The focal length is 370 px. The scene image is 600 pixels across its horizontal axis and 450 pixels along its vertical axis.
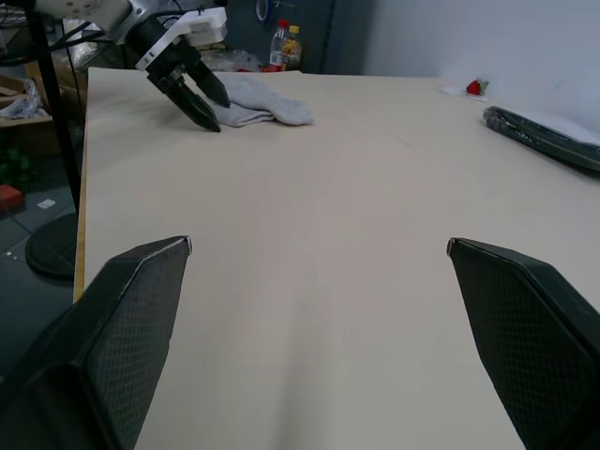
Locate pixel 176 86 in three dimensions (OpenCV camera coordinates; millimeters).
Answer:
(-143, -154, 418)

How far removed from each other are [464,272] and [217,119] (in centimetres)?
42.9

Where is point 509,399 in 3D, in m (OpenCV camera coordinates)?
(0.042, 0.036, 0.074)

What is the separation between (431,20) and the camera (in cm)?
90.5

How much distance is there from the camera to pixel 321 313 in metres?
0.225

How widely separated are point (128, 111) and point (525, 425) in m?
0.511

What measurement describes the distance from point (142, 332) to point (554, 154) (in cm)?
62.1

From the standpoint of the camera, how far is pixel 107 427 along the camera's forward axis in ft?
0.189

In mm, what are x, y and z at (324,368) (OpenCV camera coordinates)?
(12, 77, 194)

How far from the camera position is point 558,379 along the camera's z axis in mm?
61

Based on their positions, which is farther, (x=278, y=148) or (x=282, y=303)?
(x=278, y=148)

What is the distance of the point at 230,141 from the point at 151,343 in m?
0.382

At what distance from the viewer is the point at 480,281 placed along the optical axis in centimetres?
8.6

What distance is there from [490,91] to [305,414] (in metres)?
0.864

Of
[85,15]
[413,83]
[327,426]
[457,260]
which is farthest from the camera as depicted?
[413,83]

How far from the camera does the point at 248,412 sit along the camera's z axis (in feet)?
0.559

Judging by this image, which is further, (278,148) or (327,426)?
(278,148)

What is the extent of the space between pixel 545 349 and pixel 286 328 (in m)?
0.163

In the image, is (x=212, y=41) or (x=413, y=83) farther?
(x=413, y=83)

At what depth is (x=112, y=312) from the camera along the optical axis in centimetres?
6.0

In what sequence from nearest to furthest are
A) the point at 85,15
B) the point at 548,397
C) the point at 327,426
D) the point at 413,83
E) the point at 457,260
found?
the point at 548,397, the point at 457,260, the point at 327,426, the point at 85,15, the point at 413,83

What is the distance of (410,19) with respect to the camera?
3.139 ft

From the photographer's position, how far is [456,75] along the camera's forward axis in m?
0.878
